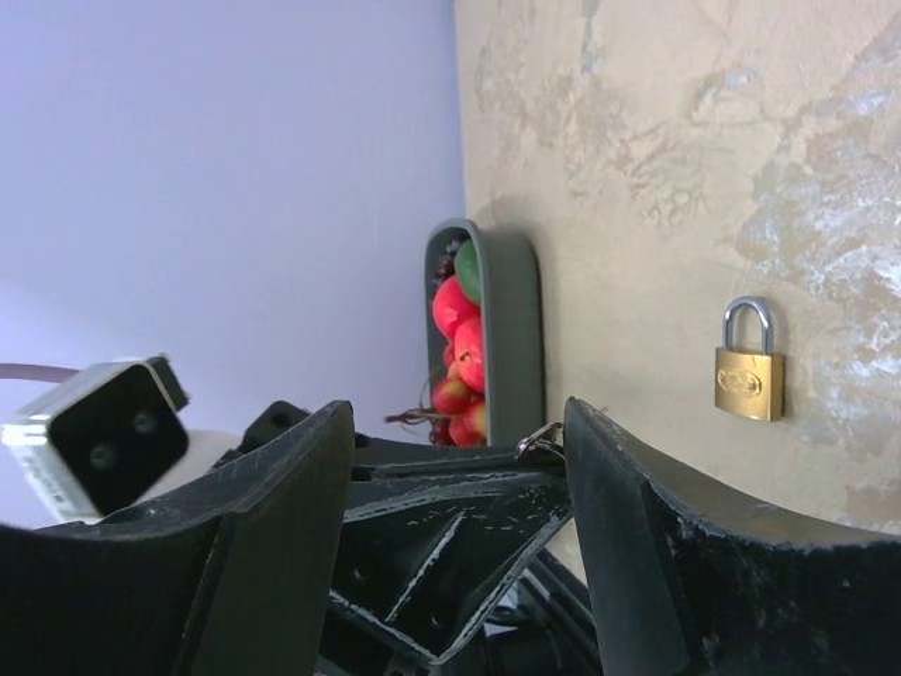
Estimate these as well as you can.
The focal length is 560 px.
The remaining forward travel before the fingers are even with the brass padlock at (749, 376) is 3 inches.
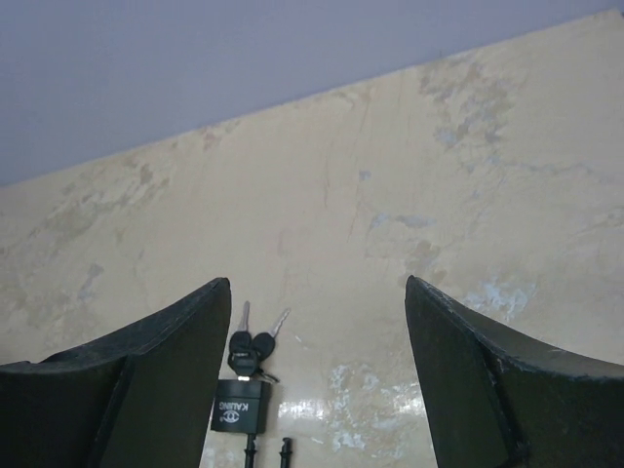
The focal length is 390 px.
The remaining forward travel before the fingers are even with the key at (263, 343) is 4 inches.
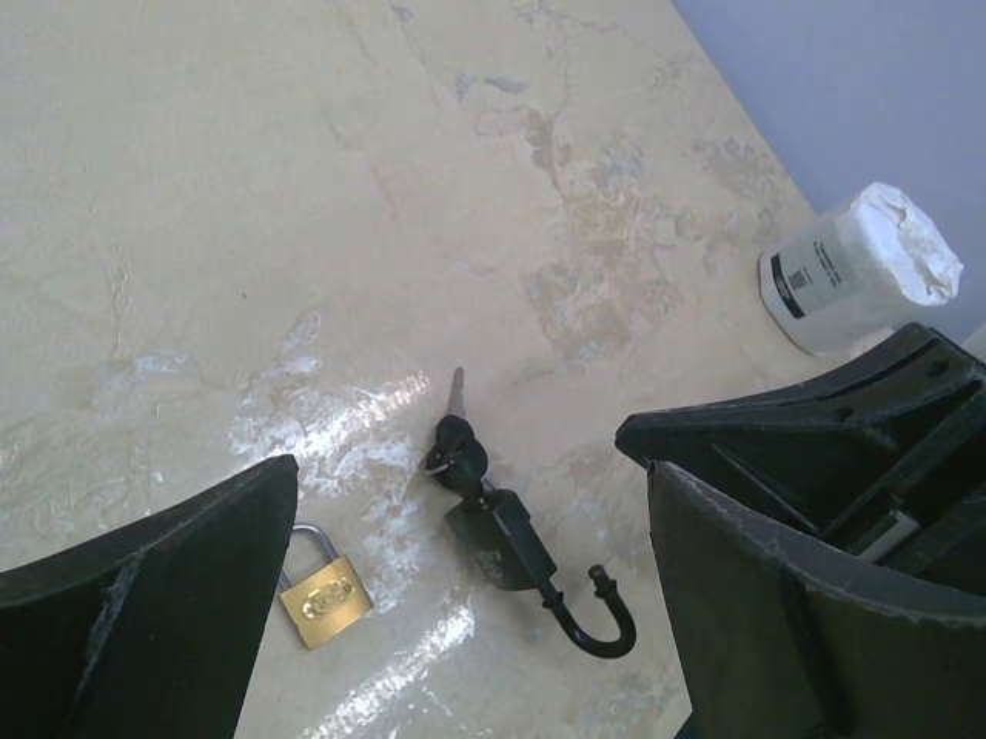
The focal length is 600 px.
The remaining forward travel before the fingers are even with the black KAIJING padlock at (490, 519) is 3 inches.
